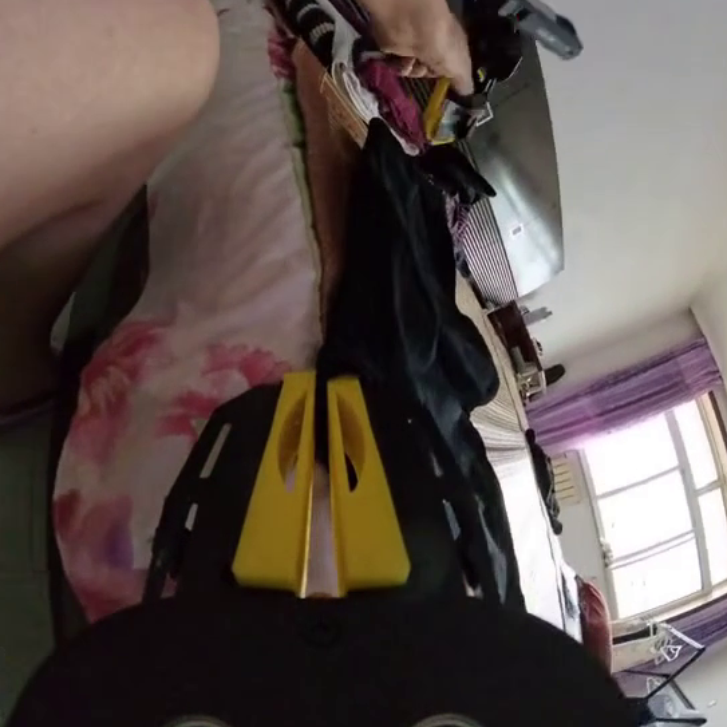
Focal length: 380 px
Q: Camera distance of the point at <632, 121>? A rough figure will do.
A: Depth: 148 centimetres.
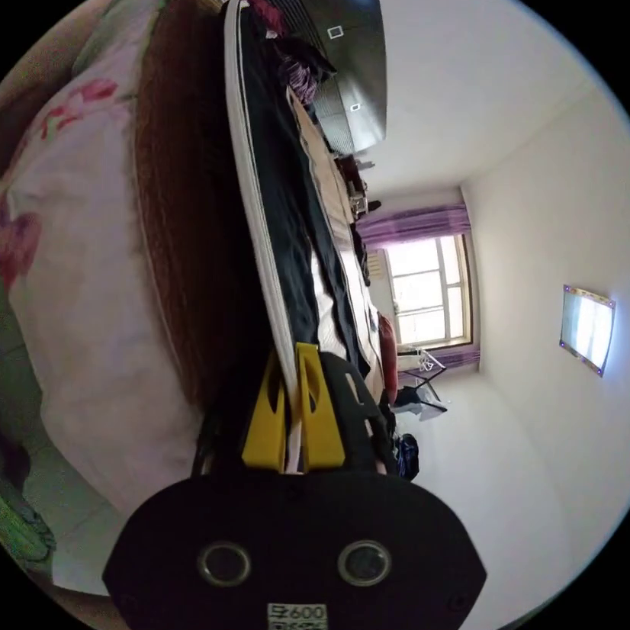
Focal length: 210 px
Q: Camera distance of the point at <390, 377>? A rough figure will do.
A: Depth: 221 centimetres.
